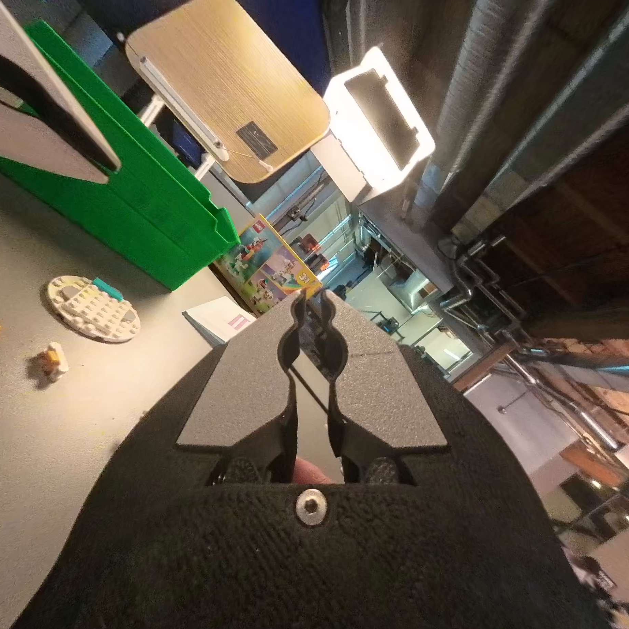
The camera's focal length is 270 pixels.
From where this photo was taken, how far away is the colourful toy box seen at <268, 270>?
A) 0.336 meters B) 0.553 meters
B)
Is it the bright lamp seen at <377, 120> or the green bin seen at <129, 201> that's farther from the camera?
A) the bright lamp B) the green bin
A)
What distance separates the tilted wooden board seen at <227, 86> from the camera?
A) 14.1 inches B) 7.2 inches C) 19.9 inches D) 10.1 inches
C)
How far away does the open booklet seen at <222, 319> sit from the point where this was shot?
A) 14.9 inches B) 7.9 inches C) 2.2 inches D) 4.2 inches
A)
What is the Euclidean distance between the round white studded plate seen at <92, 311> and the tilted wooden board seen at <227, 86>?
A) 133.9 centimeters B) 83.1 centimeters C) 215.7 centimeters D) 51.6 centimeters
D)
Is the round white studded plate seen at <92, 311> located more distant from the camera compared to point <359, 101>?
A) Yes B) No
B)
